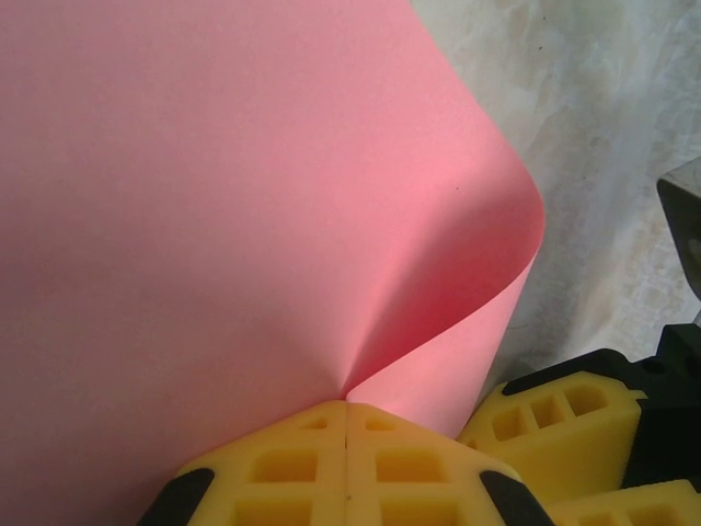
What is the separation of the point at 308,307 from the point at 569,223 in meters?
0.118

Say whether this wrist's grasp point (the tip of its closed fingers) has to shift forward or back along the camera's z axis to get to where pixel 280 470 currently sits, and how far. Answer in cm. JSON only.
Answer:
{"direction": "back", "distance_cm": 2.1}

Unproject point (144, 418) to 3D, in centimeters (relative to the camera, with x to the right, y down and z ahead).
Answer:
(-2.9, 2.2, 6.3)

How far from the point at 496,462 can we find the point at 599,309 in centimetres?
17.5

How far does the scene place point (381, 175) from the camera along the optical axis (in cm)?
8.5

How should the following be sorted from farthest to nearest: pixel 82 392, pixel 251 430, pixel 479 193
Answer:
1. pixel 479 193
2. pixel 251 430
3. pixel 82 392

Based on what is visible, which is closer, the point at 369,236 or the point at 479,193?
the point at 369,236

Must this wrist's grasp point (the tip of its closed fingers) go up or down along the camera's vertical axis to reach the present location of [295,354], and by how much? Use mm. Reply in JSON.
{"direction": "up", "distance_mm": 18}

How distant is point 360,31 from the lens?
0.073m

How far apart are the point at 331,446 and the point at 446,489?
0.020 m

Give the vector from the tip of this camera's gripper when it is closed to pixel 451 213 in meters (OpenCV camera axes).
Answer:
(0.025, -0.047, 0.010)

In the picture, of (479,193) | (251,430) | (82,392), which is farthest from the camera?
(479,193)

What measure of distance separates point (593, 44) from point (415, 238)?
0.093 m

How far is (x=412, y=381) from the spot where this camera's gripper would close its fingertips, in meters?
0.024

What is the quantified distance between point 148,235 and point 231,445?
0.124ft

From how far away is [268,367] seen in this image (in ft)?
0.251

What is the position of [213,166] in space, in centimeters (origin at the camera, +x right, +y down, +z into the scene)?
(-1.8, -1.4, 6.1)

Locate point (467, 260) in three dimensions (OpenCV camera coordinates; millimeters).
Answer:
(32, -2, 113)

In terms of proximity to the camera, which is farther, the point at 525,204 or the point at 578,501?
the point at 525,204

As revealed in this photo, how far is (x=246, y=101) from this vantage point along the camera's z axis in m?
0.062

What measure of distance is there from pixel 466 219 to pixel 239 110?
6.6 centimetres

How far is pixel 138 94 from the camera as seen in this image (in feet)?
0.171

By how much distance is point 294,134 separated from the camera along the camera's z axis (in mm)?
69

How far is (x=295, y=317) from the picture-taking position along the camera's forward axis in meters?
0.078

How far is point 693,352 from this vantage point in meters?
0.112

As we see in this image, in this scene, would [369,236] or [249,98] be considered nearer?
[249,98]

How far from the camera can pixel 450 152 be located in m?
0.098
